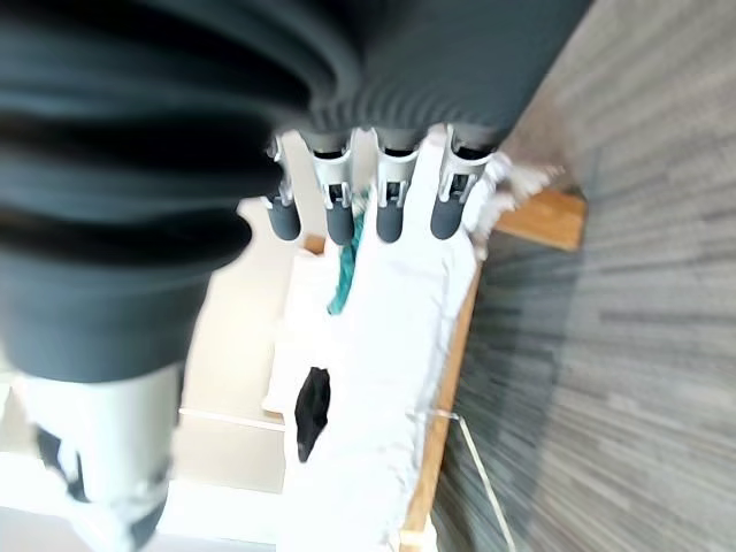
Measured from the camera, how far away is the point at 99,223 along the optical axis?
63mm

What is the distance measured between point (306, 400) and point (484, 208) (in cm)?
63.4

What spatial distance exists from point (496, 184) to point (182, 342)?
831mm

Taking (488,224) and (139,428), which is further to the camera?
(488,224)

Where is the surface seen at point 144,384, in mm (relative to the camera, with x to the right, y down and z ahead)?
(-55, 24, 97)

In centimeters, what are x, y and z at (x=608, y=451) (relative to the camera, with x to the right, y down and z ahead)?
(52.5, 32.0, 73.3)

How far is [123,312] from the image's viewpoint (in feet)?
0.250

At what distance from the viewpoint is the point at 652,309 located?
0.699m

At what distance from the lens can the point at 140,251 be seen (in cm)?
6.7

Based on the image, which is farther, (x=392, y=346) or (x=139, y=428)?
(x=392, y=346)

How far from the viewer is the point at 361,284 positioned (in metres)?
0.837

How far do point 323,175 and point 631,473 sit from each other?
861 millimetres

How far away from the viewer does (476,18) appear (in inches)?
2.48

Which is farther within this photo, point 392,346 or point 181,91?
point 392,346

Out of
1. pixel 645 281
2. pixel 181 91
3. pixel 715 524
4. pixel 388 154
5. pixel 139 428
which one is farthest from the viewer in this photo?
pixel 645 281

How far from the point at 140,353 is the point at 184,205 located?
0.133 feet

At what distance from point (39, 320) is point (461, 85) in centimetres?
9.9

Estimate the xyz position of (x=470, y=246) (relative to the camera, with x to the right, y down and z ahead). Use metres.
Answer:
(0.266, -0.104, 0.795)

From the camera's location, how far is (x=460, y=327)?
853mm

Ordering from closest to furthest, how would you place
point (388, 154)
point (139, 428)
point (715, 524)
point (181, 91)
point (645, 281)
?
point (181, 91)
point (139, 428)
point (388, 154)
point (715, 524)
point (645, 281)

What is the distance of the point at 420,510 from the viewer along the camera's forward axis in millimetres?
848

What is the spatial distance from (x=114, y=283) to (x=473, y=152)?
9.6 cm

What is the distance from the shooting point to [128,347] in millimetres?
83
